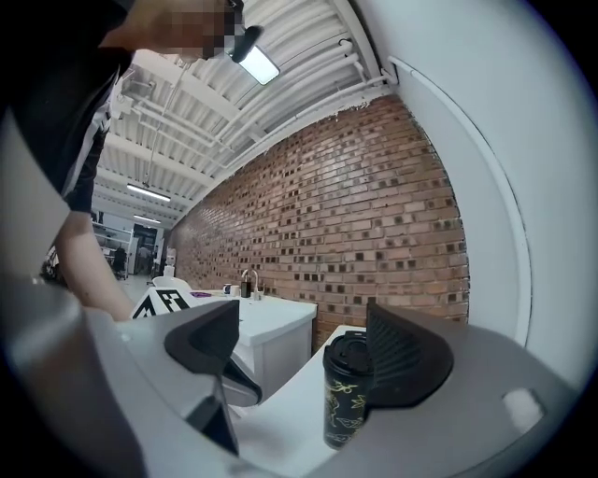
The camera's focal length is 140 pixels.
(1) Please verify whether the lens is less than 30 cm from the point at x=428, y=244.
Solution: No.
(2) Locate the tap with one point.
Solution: x=255, y=291
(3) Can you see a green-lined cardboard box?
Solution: No.
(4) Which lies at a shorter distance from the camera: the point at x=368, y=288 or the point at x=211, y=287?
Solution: The point at x=368, y=288.
